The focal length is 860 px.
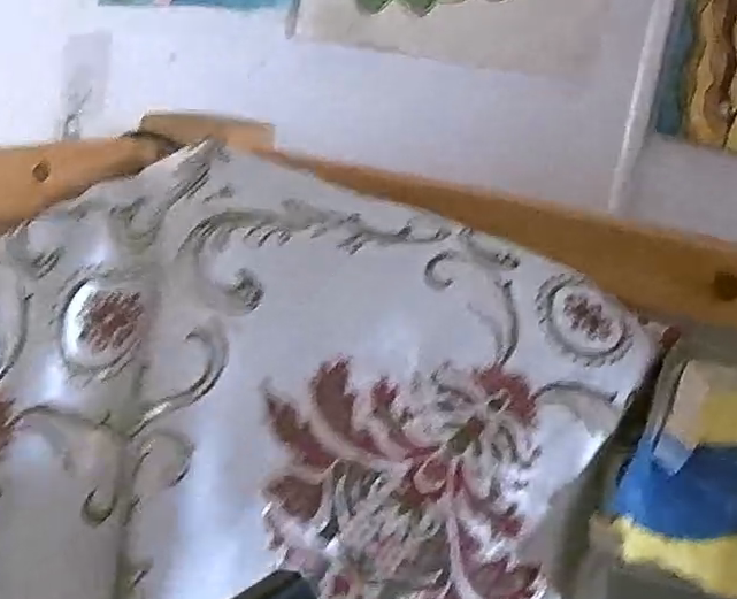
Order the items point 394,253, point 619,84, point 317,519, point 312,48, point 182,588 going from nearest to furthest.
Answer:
point 182,588, point 317,519, point 394,253, point 619,84, point 312,48

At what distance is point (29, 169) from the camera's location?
54.6 centimetres

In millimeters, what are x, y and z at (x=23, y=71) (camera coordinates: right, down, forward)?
(-389, -248, 861)

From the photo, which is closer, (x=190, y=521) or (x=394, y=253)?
(x=190, y=521)

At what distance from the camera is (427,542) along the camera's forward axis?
0.366 meters

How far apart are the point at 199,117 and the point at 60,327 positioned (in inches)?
12.50

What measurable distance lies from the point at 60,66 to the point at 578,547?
28.31 inches

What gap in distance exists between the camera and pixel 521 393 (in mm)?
433

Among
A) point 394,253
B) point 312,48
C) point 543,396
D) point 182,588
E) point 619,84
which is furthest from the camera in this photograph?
point 312,48

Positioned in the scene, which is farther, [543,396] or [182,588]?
[543,396]

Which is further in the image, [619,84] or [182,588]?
[619,84]

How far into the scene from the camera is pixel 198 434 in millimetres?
353

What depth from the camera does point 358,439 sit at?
1.298 ft

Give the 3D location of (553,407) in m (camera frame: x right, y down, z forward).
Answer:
(0.096, 0.056, 0.432)

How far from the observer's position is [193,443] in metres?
0.349

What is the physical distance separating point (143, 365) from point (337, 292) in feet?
0.370

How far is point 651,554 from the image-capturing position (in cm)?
35.1

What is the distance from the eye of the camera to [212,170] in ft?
1.654

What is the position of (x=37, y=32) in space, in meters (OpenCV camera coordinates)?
(-0.371, -0.285, 0.845)

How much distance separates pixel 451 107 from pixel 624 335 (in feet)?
0.833

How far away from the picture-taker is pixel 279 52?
0.716 m

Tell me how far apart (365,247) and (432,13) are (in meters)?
0.273

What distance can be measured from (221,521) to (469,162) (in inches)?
15.88
